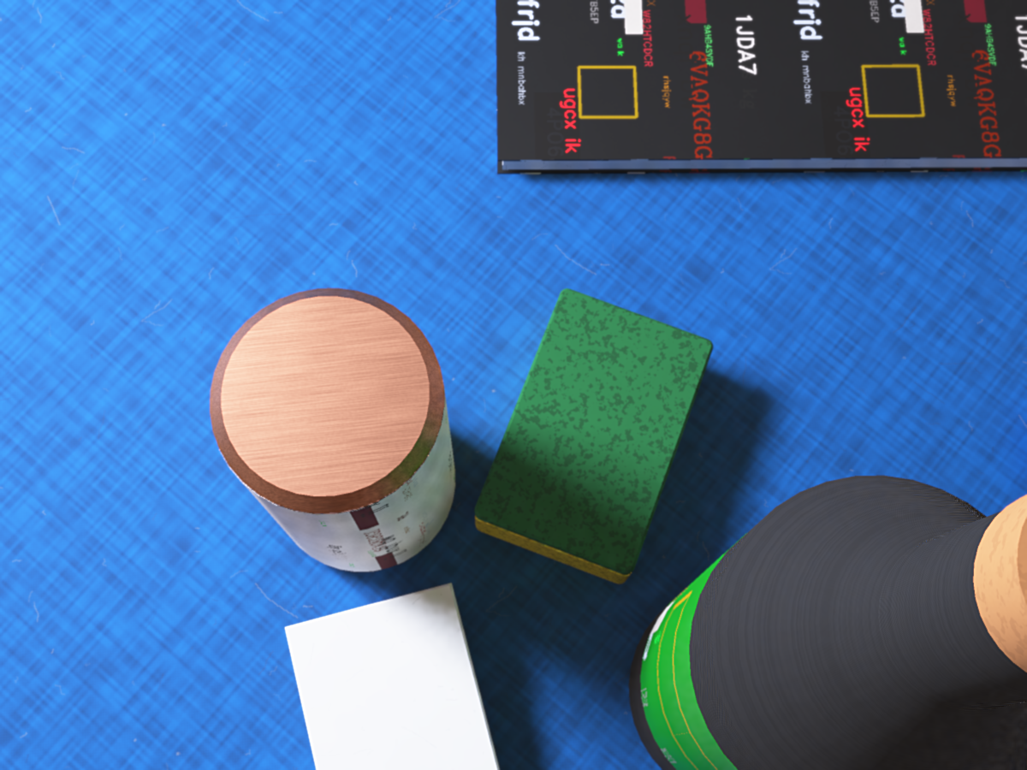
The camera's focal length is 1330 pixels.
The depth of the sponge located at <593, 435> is 464mm.
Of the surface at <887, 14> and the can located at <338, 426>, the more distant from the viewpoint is the surface at <887, 14>.
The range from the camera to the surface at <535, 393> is 467mm.
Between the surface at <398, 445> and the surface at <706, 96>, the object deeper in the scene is the surface at <706, 96>.
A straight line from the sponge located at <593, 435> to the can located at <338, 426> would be 122mm long.
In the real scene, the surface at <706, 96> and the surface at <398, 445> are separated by 227mm, point to point.
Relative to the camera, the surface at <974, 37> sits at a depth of 529mm.
